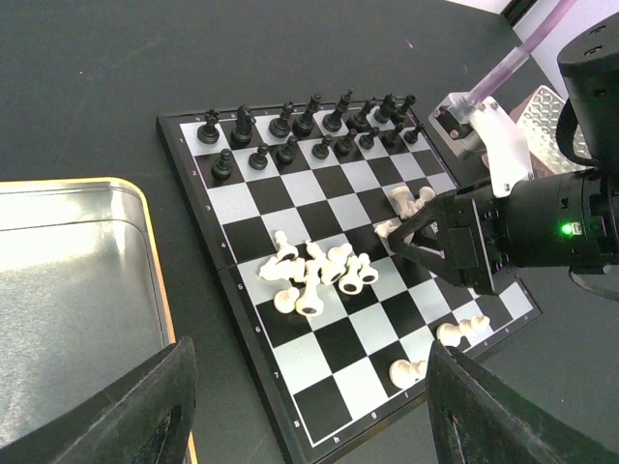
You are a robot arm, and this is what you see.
**What's the camera depth reading for pixel column 240, row 76?
[A] 38 cm [B] 26 cm**
[A] 38 cm

**camera to pixel column 16, row 268 distance pls
[A] 11 cm [B] 23 cm [C] 6 cm [D] 3 cm**
[B] 23 cm

**Which would the camera see as farther away: pixel column 28, row 128 or pixel column 442, row 160?
[A] pixel column 28, row 128 [B] pixel column 442, row 160**
[B] pixel column 442, row 160

**For pixel column 215, row 291 and pixel column 180, row 390, which is farther from the camera?
[A] pixel column 215, row 291 [B] pixel column 180, row 390**
[A] pixel column 215, row 291

